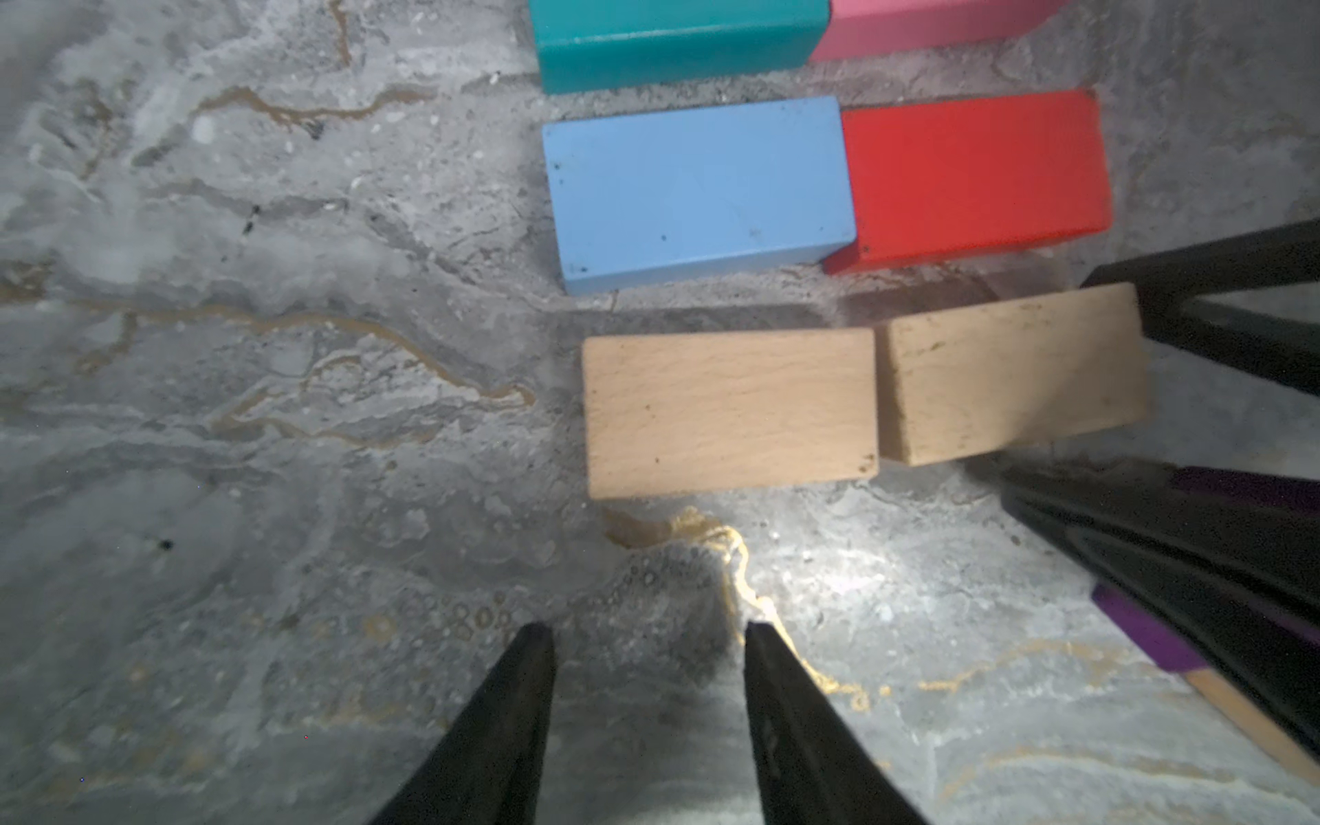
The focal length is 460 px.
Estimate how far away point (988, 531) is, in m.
0.112
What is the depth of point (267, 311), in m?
0.094
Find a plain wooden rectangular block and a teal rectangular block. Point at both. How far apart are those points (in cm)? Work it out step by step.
Plain wooden rectangular block: pixel (712, 410), depth ≈ 9.0 cm
Teal rectangular block: pixel (607, 44), depth ≈ 8.9 cm
Gap across the image ≈ 6.9 cm
Depth gap = 9.0 − 8.9 = 0.1 cm
Distance = √(gap across the image² + depth gap²) = √(6.9² + 0.1²) = 6.9 cm
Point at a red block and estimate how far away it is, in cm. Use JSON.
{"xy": [973, 176], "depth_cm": 9.6}
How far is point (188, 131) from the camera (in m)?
0.093
